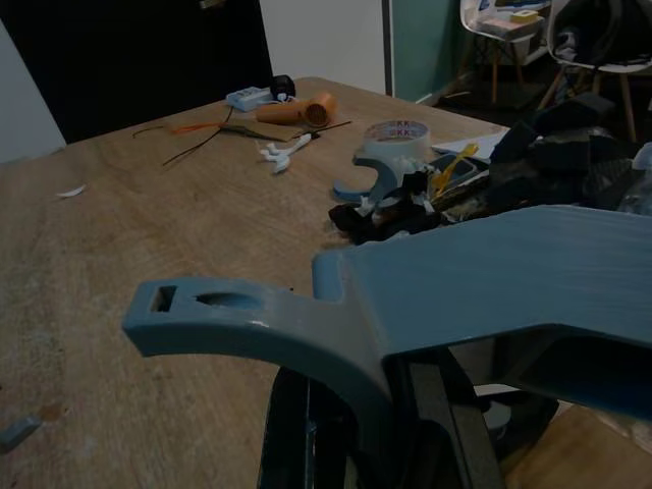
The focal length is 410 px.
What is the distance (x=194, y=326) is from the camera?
62 mm

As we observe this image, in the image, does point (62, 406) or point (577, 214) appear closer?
point (577, 214)

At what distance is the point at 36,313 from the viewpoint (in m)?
0.342

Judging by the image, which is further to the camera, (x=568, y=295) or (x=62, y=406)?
(x=62, y=406)

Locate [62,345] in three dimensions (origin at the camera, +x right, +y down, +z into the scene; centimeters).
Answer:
(-19.3, 7.7, 30.5)

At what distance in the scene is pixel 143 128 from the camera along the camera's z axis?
779mm

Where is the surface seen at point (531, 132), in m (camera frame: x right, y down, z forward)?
(0.131, -0.069, 0.267)

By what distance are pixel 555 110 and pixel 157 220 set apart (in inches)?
15.19

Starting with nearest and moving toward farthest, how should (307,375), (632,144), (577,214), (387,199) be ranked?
(307,375) < (577,214) < (632,144) < (387,199)

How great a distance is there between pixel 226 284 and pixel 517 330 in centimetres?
4.9

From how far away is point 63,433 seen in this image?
243 mm

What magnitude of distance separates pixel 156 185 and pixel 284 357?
535 mm

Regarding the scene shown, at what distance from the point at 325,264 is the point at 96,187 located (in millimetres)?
576

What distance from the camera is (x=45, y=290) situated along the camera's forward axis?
1.206 feet

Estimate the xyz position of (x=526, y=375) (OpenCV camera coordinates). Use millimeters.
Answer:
(40, 27, 83)

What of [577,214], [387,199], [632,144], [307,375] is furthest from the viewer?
[387,199]

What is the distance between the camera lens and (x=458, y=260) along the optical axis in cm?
8.5

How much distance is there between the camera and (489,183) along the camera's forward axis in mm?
285

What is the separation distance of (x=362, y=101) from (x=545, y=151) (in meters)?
0.534

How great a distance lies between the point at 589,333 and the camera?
6.7 cm

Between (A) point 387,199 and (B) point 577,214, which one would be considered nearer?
(B) point 577,214

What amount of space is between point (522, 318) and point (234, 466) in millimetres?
184

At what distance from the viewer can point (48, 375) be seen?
281 millimetres
